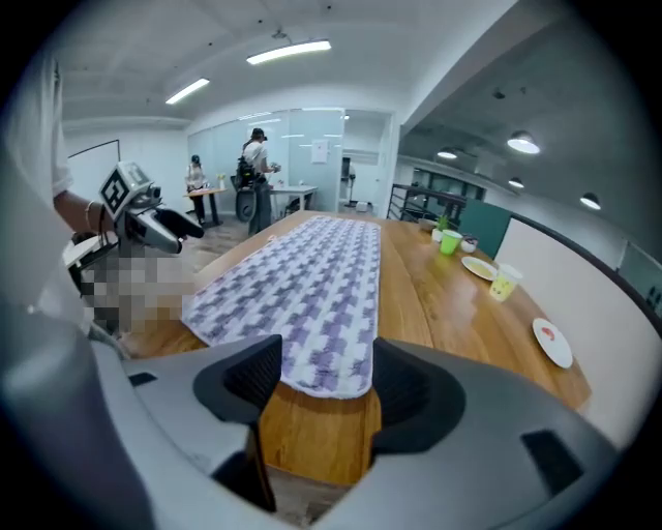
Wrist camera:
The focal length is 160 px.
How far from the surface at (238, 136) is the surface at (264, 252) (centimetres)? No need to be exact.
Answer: 389 cm
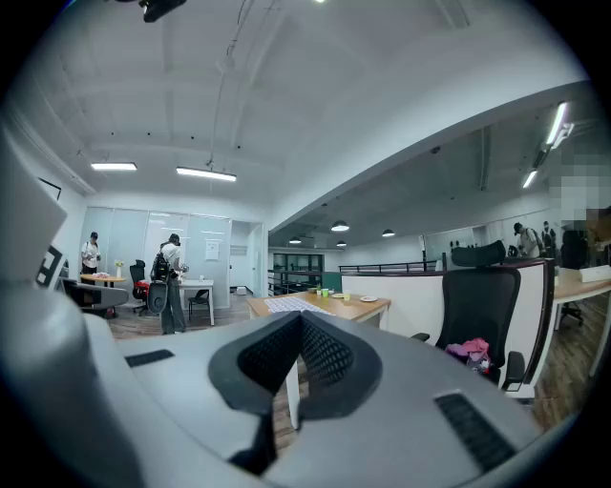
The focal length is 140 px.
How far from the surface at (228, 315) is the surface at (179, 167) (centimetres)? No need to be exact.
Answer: 318 cm
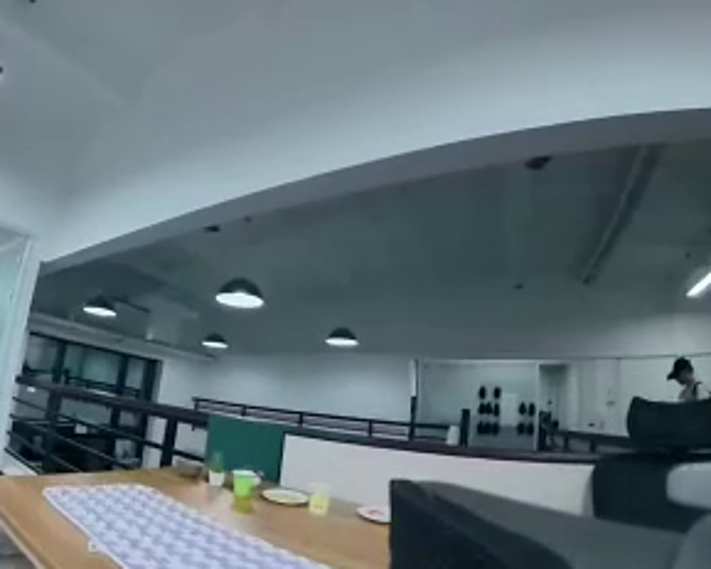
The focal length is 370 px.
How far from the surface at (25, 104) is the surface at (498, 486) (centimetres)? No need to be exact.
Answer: 410 cm
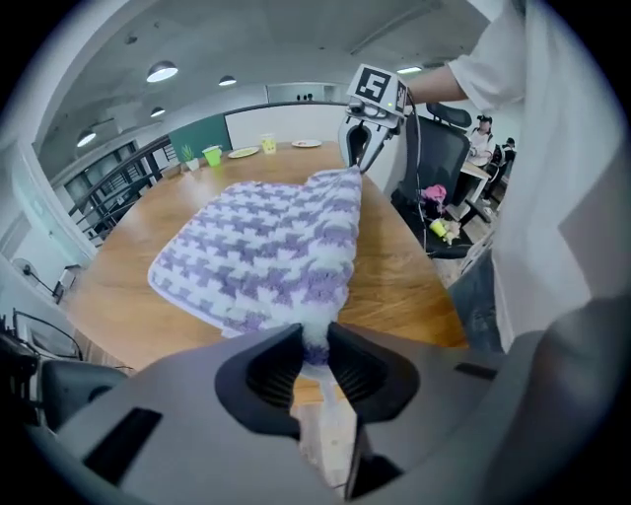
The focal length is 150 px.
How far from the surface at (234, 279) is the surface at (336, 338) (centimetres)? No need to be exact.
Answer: 18 cm
